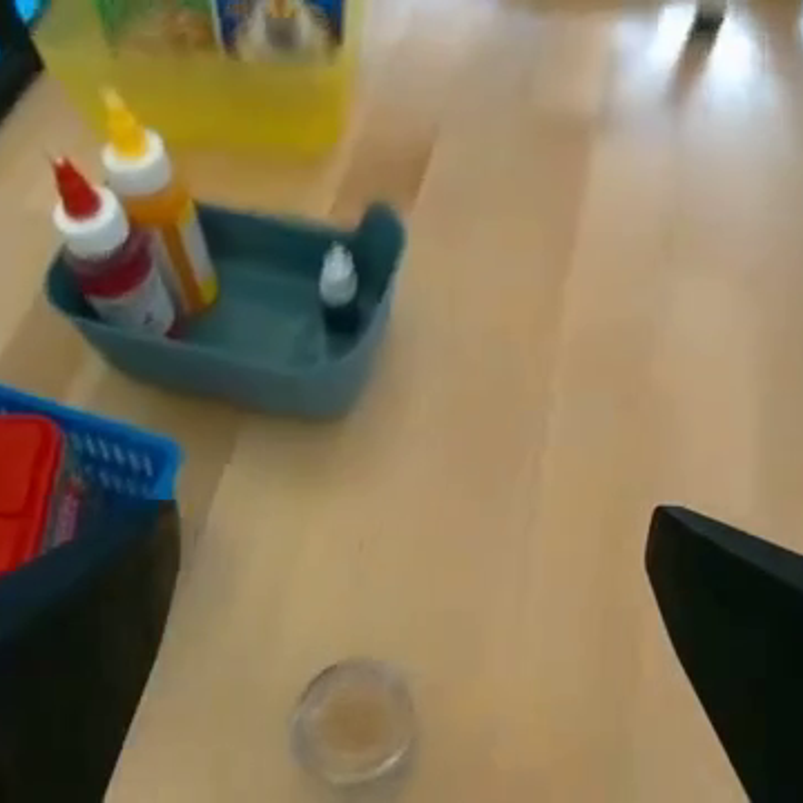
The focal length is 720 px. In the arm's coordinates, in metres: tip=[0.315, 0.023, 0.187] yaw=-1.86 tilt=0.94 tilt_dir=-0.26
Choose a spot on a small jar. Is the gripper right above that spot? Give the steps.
Small jar: pixel (353, 721)
Where the gripper would land: (390, 746)
Offset right in the picture ≈ -0.013 m
Offset up in the picture ≈ 0.009 m
Picture right, in the arm's axes = (cos(yaw), sin(yaw)) = (cos(-1.86), sin(-1.86)) = (-0.285, -0.958)
Picture up, in the arm's axes = (-sin(yaw), cos(yaw)) = (0.958, -0.285)
Move = offset right · picture right + offset up · picture up = -0.013 · (-0.285, -0.958) + 0.009 · (0.958, -0.285) = (0.012, 0.010) m
New position = tip + move = (0.315, 0.023) + (0.012, 0.010) = (0.327, 0.033) m
Distance to move = √(0.012² + 0.010²) = 0.016 m
Lined up (within 0.02 m)? 0.016 < 0.02, so yes
